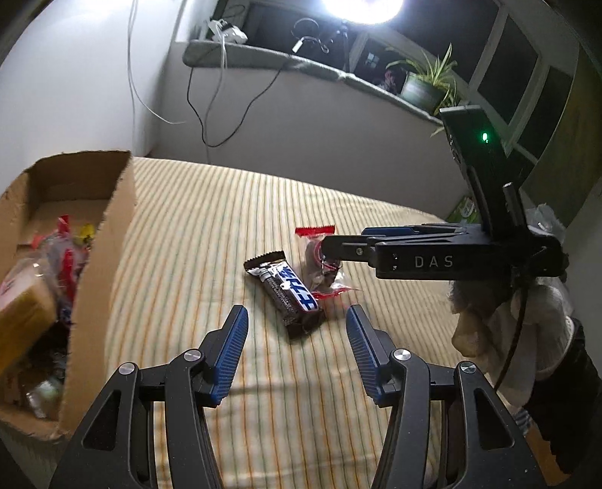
1. What's the z-distance of pixel (194,131) from the camera?
Options: 36.7 cm | 16.4 cm | 24.5 cm | 54.8 cm
54.8 cm
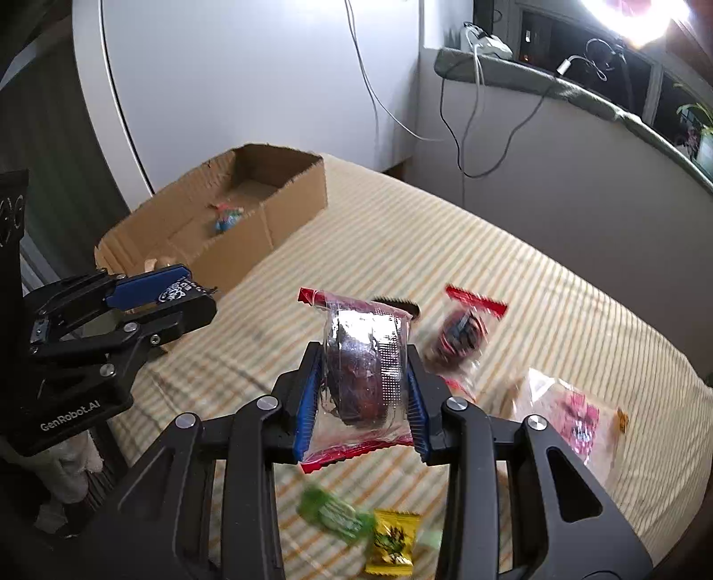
2. What's the z-distance of pixel (203,97) from the camera?
Options: 14.9 cm | 8.7 cm | 5.0 cm | 25.6 cm
25.6 cm
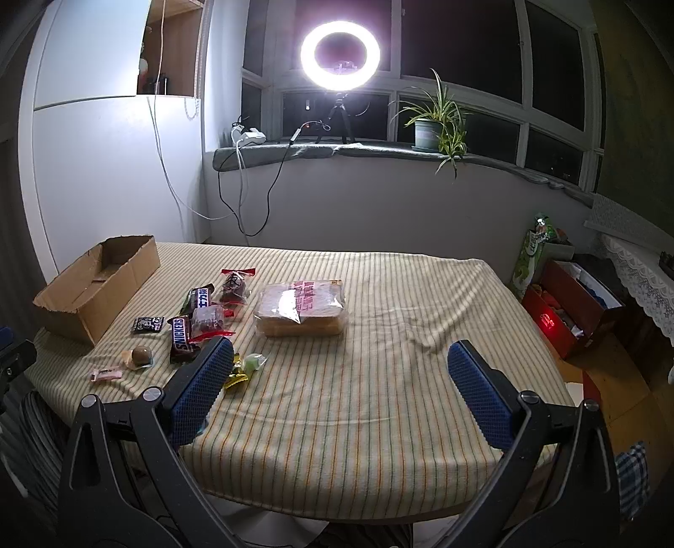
3. What's the z-distance of pixel (271,54) from the camera?
Options: 178.8 cm | 110.3 cm
110.3 cm
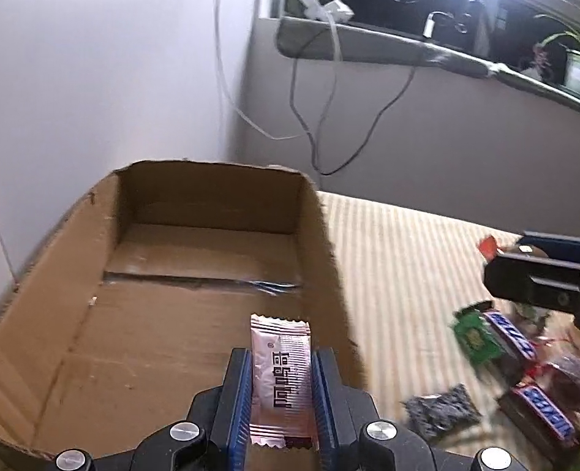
4. What's the z-distance of pixel (435,283) from the camera?
Options: 31.1 cm | 15.4 cm
31.1 cm
